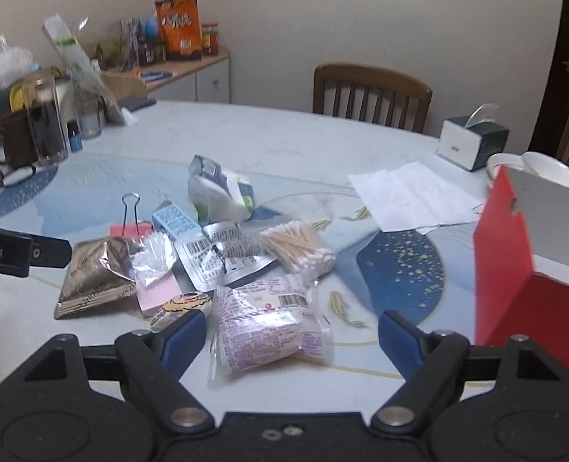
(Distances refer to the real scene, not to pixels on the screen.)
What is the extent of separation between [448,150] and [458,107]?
2.572ft

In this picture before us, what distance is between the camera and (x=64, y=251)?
20.1cm

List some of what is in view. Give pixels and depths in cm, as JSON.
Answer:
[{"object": "pinkish printed plastic pack", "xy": [266, 331], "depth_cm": 25.1}, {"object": "tissue box", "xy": [474, 143], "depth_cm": 55.0}]

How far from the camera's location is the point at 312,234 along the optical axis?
375 mm

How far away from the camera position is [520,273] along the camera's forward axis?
8.85 inches

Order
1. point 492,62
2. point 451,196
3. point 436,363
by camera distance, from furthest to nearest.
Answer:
point 492,62 > point 451,196 > point 436,363

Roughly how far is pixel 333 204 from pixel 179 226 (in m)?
0.20

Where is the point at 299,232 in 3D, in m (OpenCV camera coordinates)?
(0.016, 0.001, 0.374)

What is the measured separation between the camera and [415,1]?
1017mm

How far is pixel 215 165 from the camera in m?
0.39

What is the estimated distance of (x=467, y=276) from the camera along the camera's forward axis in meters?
0.36

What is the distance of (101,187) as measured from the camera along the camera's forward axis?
0.48 metres

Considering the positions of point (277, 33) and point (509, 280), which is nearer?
point (509, 280)

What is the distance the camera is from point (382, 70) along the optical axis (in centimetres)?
116.6

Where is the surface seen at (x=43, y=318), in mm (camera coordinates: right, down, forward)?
(-240, 86, 281)

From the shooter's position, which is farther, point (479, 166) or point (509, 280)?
point (479, 166)

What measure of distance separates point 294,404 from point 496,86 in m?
1.38

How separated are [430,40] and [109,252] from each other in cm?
128.4
